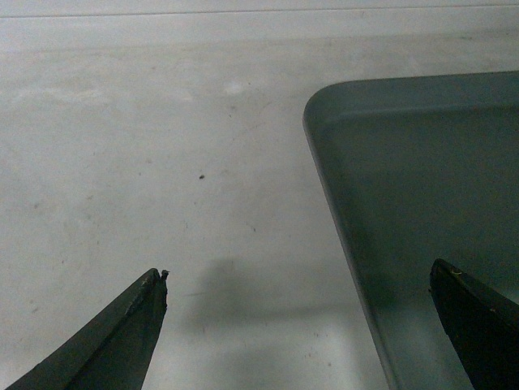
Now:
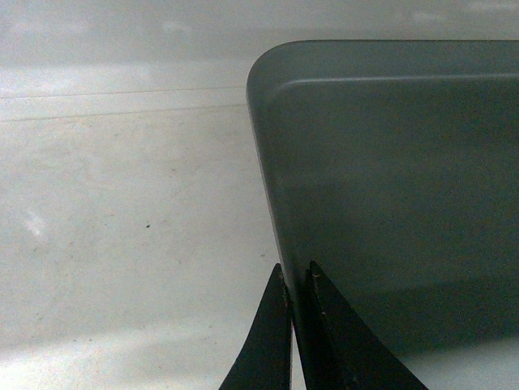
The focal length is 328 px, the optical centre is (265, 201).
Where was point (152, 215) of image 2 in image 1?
[206, 163]
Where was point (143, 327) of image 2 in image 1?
[202, 331]
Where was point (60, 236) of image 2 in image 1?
[74, 189]
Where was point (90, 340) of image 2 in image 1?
hidden
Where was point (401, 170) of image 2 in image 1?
out of view
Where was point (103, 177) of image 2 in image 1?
[136, 115]
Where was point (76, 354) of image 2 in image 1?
hidden
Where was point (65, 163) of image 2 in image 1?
[85, 99]
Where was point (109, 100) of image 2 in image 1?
[145, 24]
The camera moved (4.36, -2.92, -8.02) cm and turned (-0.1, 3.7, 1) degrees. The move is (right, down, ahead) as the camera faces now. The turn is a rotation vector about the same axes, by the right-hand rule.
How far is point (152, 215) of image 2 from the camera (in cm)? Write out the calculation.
Same point in image 1: (206, 163)
Lens distortion: small
Corrected for the turn = (206, 163) rotated by (0.1, -3.7, -1) degrees = (183, 163)
Parallax in y = 163 - 215 = -52 px
Pixels from centre = 163 - 201 = -38 px
Depth = (focal length * move down - pixels from centre * move ahead) / parallax = (328 * (-2.92) - (-38) * (-8.02)) / (-52) = (-957.76 - 304.76) / (-52) = -1262.52 / (-52) = 24.3 cm
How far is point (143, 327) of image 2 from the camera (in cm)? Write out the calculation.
Same point in image 1: (202, 331)
Lens distortion: small
Corrected for the turn = (202, 331) rotated by (0.1, -3.7, -1) degrees = (182, 333)
Parallax in x = 182 - 143 = 39 px
Pixels from centre = 182 - 265 = -83 px
Depth = (focal length * move right - pixels from centre * move ahead) / parallax = (328 * 4.36 - (-83) * (-8.02)) / 39 = (1430.08 - 665.66) / 39 = 764.42 / 39 = 19.6 cm
